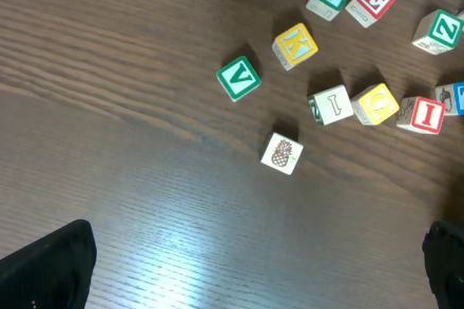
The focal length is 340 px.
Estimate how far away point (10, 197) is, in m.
0.321
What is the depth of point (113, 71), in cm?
33.0
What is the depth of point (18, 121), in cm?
32.2
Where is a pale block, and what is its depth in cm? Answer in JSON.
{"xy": [283, 150], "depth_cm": 31.0}
